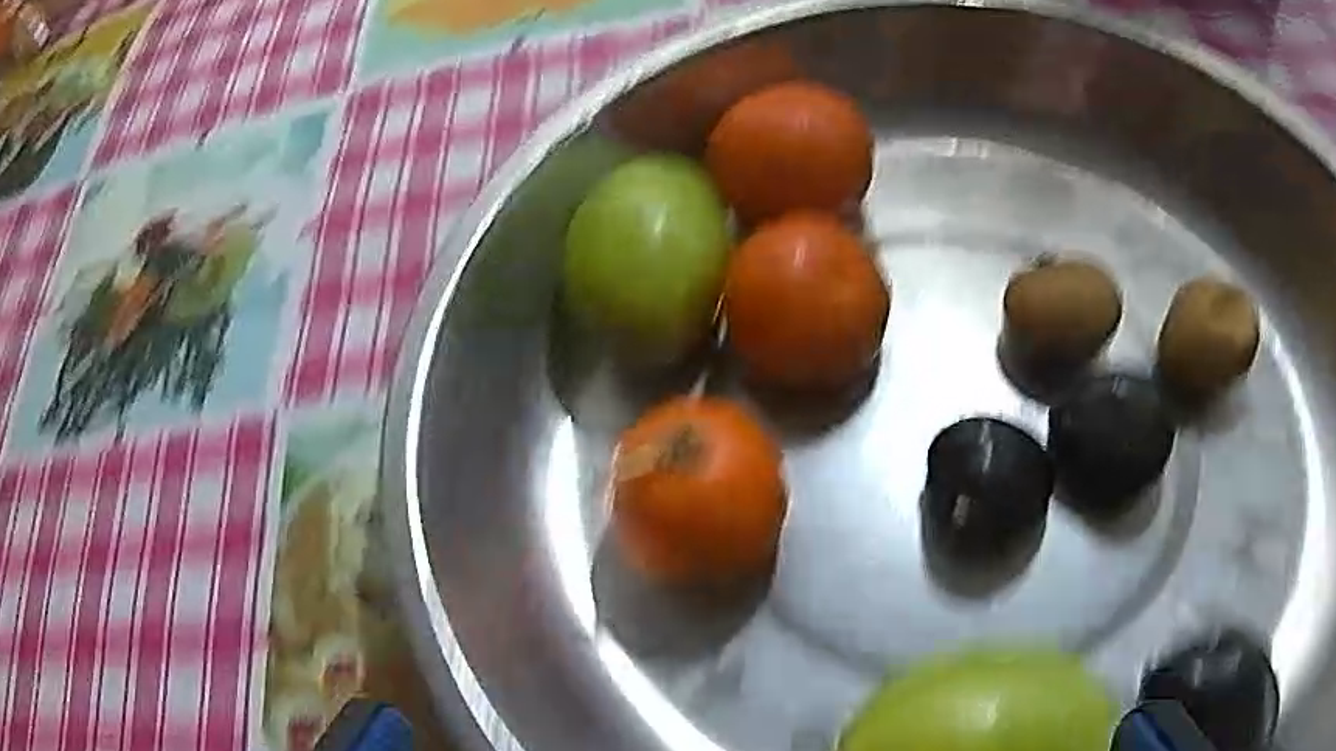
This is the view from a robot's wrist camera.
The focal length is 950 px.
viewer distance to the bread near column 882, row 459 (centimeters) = bread not visible
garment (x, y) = garment not found
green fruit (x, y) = column 646, row 259
